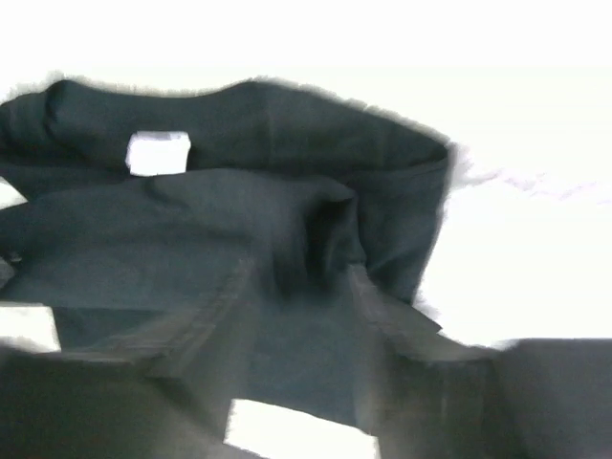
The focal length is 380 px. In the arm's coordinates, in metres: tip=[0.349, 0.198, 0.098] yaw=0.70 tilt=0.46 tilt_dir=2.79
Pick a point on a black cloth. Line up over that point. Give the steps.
Black cloth: pixel (304, 182)
Where the gripper would land: (334, 206)
Gap right in the image: about -0.017 m
Gap up in the image: about 0.013 m
Image right, in the arm's axes = (cos(yaw), sin(yaw)) = (cos(0.70), sin(0.70)) = (0.765, 0.644)
Image up, in the arm's axes = (-sin(yaw), cos(yaw)) = (-0.644, 0.765)
Move = gap right * image right + gap up * image up = -0.017 * (0.765, 0.644) + 0.013 * (-0.644, 0.765) = (-0.021, -0.001) m
Goal = tip + move = (0.349, 0.198) + (-0.021, -0.001) = (0.328, 0.197) m
Length of the move = sqrt((-0.021)^2 + (-0.001)^2) = 0.021 m
Lined up already (within 0.02 m)? 0.021 >= 0.02, so no
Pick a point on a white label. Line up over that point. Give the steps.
White label: pixel (156, 153)
Where the gripper would land: (334, 206)
Gap right in the image: about -0.112 m
Gap up in the image: about 0.021 m
Image right, in the arm's axes = (cos(yaw), sin(yaw)) = (cos(0.70), sin(0.70)) = (0.765, 0.644)
Image up, in the arm's axes = (-sin(yaw), cos(yaw)) = (-0.644, 0.765)
Move = gap right * image right + gap up * image up = -0.112 * (0.765, 0.644) + 0.021 * (-0.644, 0.765) = (-0.099, -0.056) m
Goal = tip + move = (0.349, 0.198) + (-0.099, -0.056) = (0.250, 0.142) m
Length of the move = sqrt((-0.099)^2 + (-0.056)^2) = 0.114 m
Lined up already (within 0.02 m)? 0.114 >= 0.02, so no
